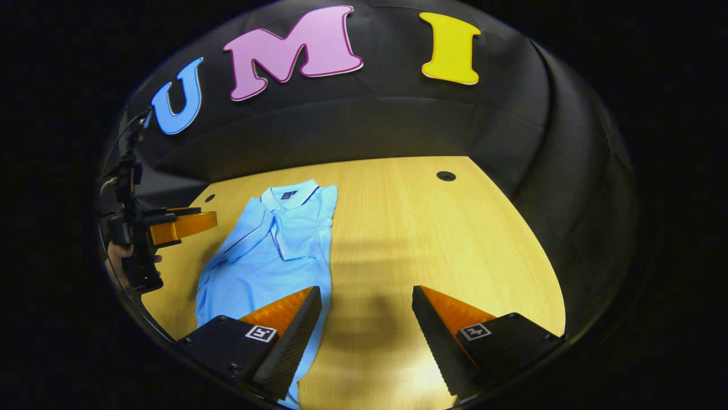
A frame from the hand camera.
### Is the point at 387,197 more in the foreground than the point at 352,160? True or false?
True

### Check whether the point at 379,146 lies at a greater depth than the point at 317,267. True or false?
True

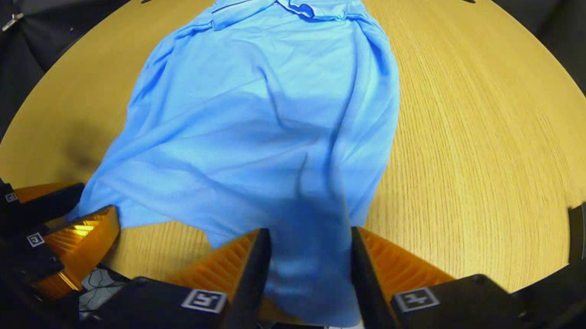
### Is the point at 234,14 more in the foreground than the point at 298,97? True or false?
False

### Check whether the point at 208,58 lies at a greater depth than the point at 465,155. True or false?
True

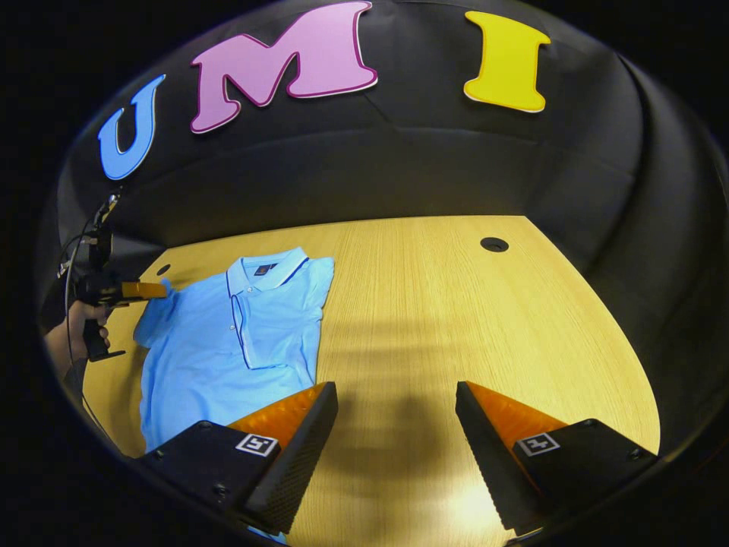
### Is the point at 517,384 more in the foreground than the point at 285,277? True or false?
True

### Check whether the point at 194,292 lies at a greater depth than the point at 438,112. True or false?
True

